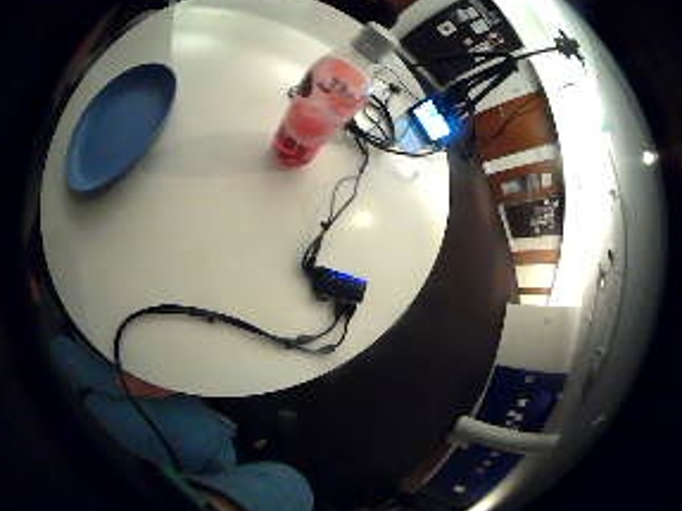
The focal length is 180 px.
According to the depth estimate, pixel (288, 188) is 23.6 centimetres from the camera.
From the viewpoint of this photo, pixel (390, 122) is 33.9 centimetres away.
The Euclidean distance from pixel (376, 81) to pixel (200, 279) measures 59.1 centimetres.
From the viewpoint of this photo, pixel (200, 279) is 17.4 centimetres away.
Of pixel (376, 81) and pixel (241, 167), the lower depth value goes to pixel (241, 167).
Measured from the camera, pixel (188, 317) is 16.2 centimetres away.
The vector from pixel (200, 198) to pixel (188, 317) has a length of 14.2 centimetres.
